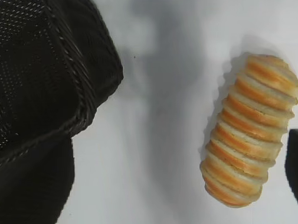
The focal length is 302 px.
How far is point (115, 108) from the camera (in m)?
0.368
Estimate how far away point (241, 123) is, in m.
0.262
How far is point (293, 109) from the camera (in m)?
0.283
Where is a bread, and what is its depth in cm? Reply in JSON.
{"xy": [252, 129], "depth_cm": 25.6}
